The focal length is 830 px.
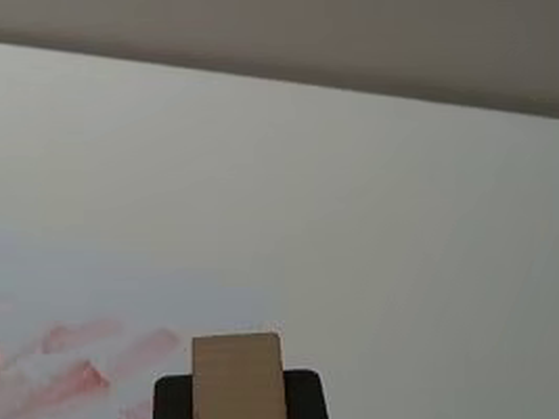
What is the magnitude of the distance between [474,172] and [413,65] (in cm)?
8.3

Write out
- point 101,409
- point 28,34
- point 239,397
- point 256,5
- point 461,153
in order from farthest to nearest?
point 28,34 > point 256,5 > point 461,153 > point 101,409 > point 239,397

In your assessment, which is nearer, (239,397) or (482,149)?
(239,397)

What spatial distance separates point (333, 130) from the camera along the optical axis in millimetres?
401

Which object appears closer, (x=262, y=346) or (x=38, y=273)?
(x=262, y=346)

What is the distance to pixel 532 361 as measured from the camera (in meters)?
0.322

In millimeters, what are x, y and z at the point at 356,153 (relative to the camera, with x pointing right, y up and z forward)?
(36, 26, 391)

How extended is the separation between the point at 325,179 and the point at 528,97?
0.122 m

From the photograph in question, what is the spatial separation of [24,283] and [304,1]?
0.204 metres

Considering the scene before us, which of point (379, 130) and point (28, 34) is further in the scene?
point (28, 34)

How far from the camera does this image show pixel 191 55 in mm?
479

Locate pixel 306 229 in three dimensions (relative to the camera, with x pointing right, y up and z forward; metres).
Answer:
(0.012, -0.009, 0.365)

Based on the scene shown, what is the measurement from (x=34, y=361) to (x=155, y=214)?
86 mm

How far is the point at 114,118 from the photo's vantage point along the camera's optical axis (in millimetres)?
412

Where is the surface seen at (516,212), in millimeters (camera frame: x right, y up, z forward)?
(102, -1, 366)

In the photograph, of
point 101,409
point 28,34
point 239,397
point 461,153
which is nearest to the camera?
point 239,397

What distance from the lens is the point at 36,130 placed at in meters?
0.409

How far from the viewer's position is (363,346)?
1.082 feet

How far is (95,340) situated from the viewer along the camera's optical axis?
1.096 ft

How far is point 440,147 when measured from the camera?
0.390 metres

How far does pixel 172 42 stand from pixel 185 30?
1.4 centimetres

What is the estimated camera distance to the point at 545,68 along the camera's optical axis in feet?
1.353
